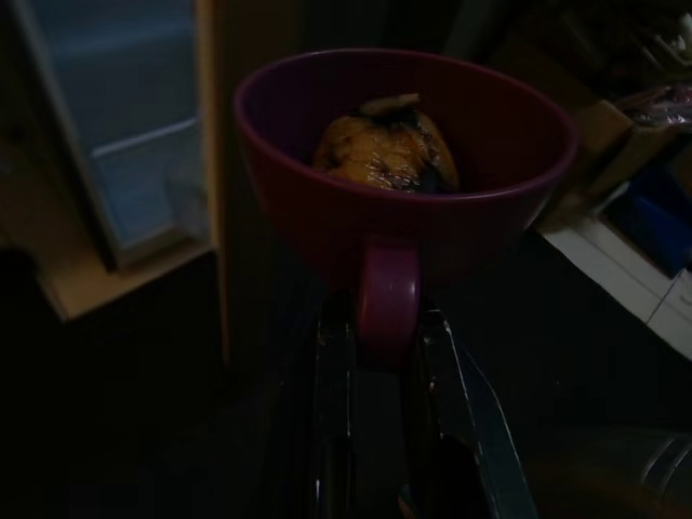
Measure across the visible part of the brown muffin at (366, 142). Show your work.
Actual size ≈ 4.4 cm
Opposite edges: (319, 142), (446, 142)
Size in pixels = 446 - 319 = 127 px
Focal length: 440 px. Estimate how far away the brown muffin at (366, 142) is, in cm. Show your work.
Distance from the camera = focal length * actual size / size in pixels = 440 * 4.4 / 127 = 15.2 cm
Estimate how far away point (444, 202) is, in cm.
8.8
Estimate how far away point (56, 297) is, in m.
0.76
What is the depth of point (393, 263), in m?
0.09
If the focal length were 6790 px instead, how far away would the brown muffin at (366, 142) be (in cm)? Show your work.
Distance from the camera = focal length * actual size / size in pixels = 6790 * 4.4 / 127 = 235.2 cm
